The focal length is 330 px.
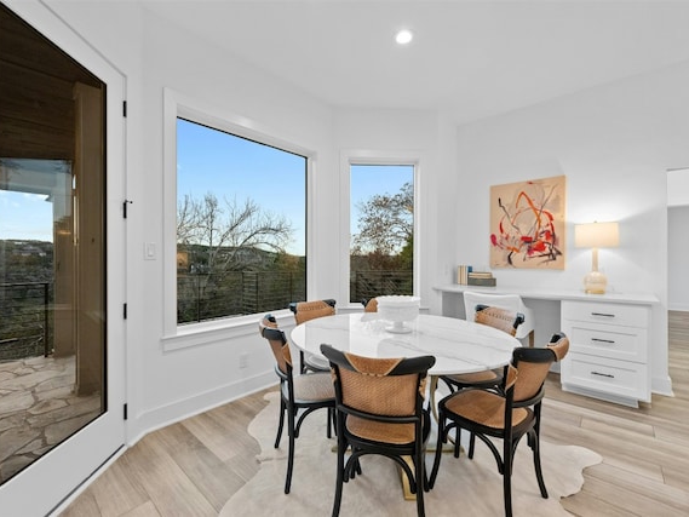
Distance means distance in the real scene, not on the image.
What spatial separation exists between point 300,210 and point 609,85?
337 cm

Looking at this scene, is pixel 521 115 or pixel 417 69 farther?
pixel 521 115

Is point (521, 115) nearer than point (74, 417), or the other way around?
point (74, 417)

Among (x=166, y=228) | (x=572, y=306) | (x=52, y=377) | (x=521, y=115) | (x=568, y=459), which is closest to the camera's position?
(x=52, y=377)

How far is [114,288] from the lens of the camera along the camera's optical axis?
6.74 ft

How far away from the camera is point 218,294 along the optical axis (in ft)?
9.58

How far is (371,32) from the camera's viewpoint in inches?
101

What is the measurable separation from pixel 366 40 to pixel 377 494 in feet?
10.3

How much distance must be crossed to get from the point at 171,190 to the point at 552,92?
12.7ft

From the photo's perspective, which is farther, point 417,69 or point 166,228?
point 417,69

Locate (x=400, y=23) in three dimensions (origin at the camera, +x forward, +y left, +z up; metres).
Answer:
(2.47, -0.42, 1.76)

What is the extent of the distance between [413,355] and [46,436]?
1.87 metres

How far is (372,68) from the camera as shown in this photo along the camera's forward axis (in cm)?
306

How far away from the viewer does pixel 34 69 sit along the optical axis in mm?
1549

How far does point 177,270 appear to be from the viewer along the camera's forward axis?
263cm

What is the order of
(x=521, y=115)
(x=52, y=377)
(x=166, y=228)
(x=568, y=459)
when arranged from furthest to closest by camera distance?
1. (x=521, y=115)
2. (x=166, y=228)
3. (x=568, y=459)
4. (x=52, y=377)

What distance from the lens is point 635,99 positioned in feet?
10.5

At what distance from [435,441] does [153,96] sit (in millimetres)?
3087

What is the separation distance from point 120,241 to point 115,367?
2.63 ft

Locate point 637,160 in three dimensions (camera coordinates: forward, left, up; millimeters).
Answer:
(3195, -2820, 945)

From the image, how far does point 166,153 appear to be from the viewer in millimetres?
2442

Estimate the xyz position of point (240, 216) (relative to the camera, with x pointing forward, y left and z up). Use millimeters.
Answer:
(3119, 994, 403)

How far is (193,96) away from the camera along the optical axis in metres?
2.58
